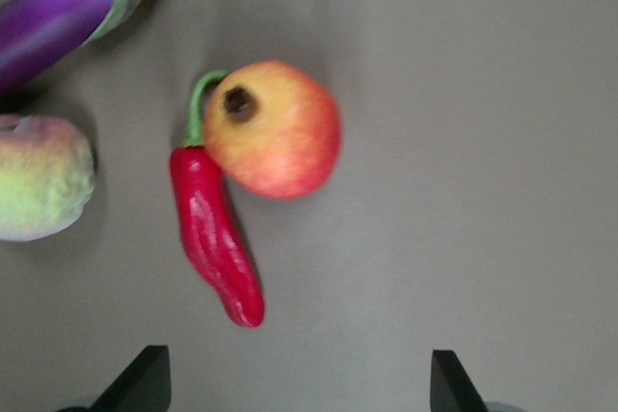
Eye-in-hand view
From the camera's point of view, which way should the gripper move to reach the peach, right or left?
Left.
Which gripper side, right or left, should face away from the chili pepper at (217, 238) for a sideways push, as the camera sees it?
Right.
Scanning the gripper left-to-right across the camera view, does it line up with the chili pepper at (217, 238) after or before crossing where it is now?
Before.
With y growing downward, would a filter keeping objects whose y is smaller than the y of the chili pepper at (217, 238) keep the pomegranate?
Yes.
Scanning upward from the bottom edge of the image, which of the pomegranate or the eggplant do you hit first?
The pomegranate.
Suppose wrapping paper unrolled sideways across the frame reached the pomegranate first and the peach second. Which edge, right or left, did it start at?
Right.
